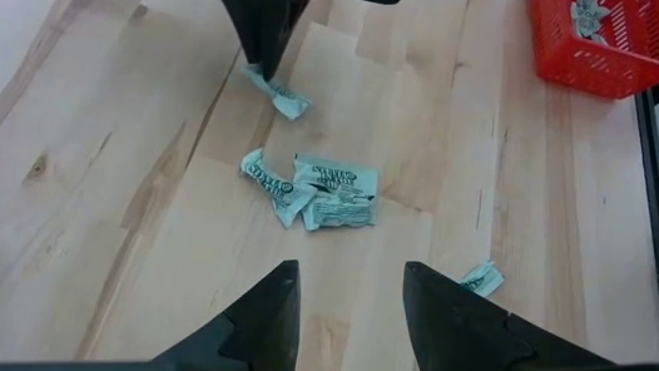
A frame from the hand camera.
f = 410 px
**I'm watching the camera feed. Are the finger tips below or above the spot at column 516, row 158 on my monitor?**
Below

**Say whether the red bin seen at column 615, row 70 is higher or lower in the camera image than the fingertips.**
Higher

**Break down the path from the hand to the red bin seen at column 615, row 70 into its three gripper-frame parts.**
24.6 centimetres to the right, 4.8 centimetres up, 26.9 centimetres forward

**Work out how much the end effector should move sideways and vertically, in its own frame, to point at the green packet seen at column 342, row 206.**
0.6 centimetres to the right, 3.5 centimetres down

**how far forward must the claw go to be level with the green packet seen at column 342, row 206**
Around 15.6 centimetres

